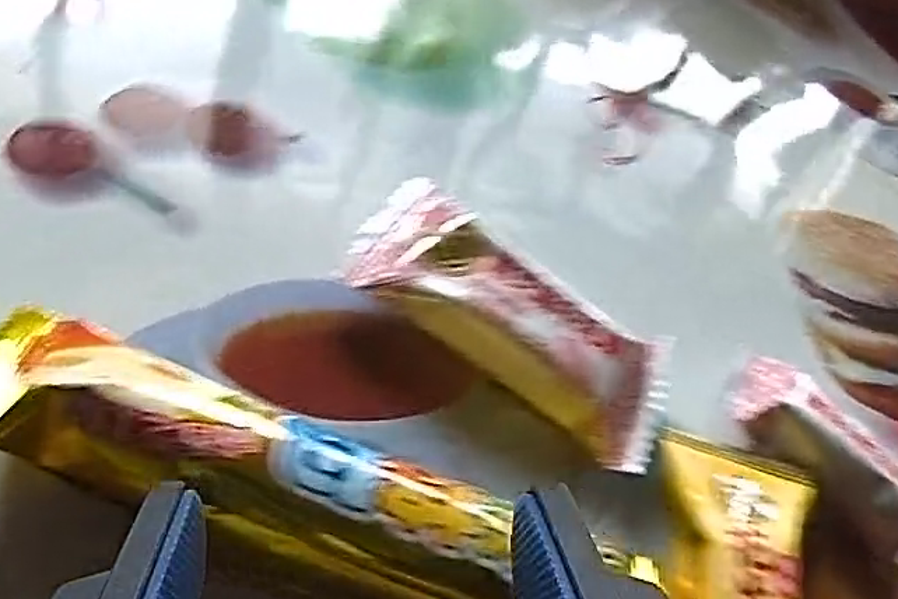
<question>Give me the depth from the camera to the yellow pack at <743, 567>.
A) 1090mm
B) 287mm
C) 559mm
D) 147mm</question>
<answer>D</answer>
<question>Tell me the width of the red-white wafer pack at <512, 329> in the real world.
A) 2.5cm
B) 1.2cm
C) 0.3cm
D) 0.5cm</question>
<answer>A</answer>
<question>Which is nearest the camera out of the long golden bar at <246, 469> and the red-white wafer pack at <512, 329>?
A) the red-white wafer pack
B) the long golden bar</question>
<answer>B</answer>
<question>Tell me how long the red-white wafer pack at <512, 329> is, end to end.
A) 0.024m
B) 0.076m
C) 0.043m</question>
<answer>B</answer>
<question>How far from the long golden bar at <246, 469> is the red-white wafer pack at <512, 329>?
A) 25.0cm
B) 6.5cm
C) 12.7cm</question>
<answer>B</answer>
